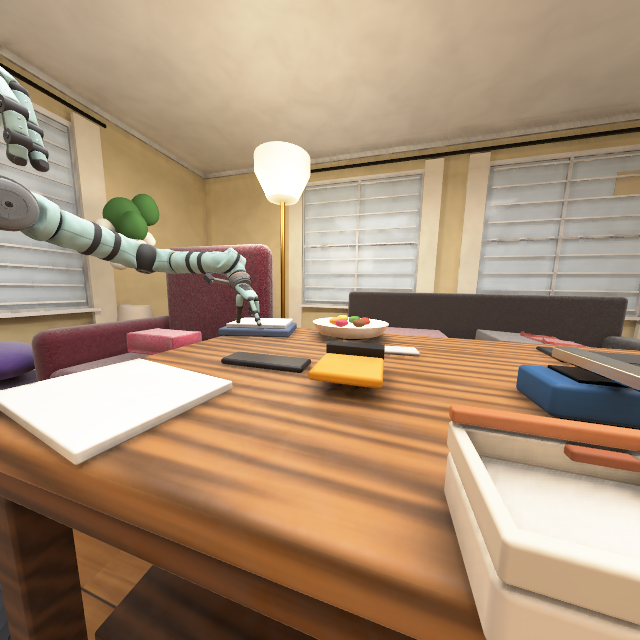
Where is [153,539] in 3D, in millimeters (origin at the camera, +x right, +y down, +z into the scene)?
(-160, 211, 223)

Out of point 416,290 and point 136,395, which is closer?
point 136,395

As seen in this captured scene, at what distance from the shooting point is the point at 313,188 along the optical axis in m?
3.135

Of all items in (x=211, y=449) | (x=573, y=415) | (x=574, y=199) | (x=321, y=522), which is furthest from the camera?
(x=574, y=199)

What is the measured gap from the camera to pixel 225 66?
6.070ft

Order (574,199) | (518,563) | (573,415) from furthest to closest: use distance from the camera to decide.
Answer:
(574,199) → (573,415) → (518,563)

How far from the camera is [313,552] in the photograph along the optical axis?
162mm

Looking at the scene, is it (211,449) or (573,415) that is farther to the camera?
(573,415)

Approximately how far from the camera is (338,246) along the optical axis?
10.370ft

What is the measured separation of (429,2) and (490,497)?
247.5 cm

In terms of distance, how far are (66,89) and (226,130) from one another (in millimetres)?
1326

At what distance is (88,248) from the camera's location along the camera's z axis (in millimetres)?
597

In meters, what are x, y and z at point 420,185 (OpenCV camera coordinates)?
(1.221, -1.635, 2.822)

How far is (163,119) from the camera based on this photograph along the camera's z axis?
8.040 feet

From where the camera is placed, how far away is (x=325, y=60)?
1.787 m

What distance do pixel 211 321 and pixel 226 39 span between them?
6.632 feet

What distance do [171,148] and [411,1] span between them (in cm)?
291.2

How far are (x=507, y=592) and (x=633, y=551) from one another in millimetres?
77

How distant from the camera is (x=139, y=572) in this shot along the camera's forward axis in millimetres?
780

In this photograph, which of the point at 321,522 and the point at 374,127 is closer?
the point at 321,522

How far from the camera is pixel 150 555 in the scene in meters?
0.227

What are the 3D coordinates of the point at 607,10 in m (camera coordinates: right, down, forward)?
(1.782, -1.919, 1.439)

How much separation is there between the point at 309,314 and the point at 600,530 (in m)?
3.347
